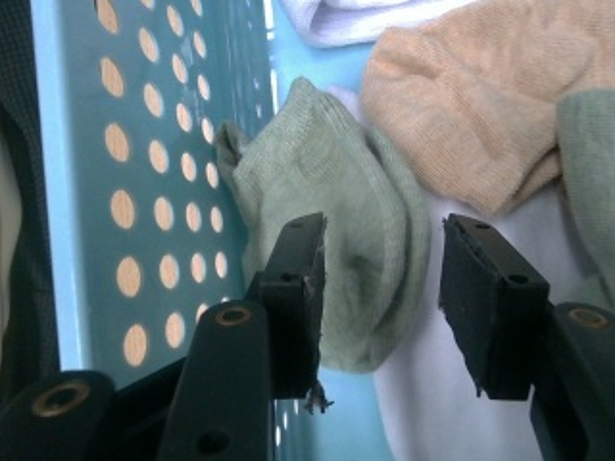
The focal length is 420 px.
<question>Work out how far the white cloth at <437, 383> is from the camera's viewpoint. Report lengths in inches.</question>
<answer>about 4.8 inches</answer>
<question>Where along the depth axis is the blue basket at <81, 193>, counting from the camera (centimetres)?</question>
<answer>about 8.6 centimetres</answer>
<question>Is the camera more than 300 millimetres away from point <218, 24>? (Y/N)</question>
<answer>N</answer>
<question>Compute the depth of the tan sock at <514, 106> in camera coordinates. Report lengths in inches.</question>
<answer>about 4.9 inches</answer>
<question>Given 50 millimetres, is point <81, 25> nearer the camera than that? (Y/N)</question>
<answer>N</answer>
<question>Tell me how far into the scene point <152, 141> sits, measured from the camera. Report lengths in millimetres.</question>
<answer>about 111 millimetres</answer>
